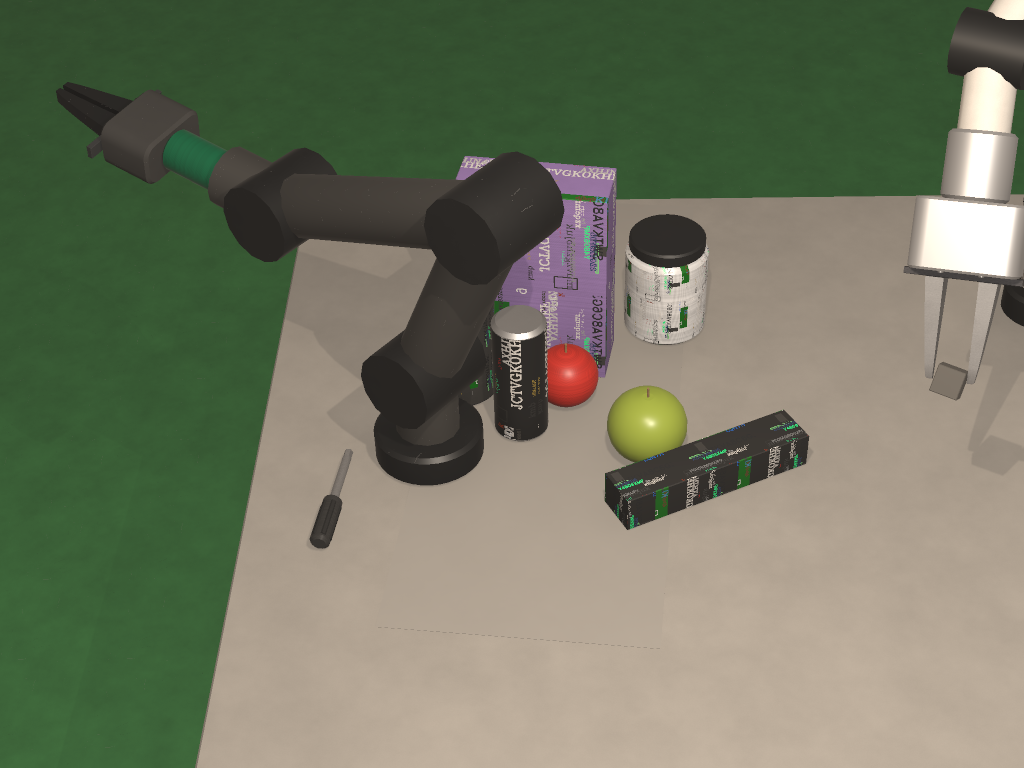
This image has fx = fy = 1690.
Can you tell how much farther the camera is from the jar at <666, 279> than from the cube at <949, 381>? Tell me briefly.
Roughly 0.25m.
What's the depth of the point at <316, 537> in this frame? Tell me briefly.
Close to 1.54m.
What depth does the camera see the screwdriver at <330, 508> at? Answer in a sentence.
It's about 1.56m away.
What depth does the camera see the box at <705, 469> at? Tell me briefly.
1.57m.
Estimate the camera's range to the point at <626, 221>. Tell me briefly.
Approximately 1.95m.
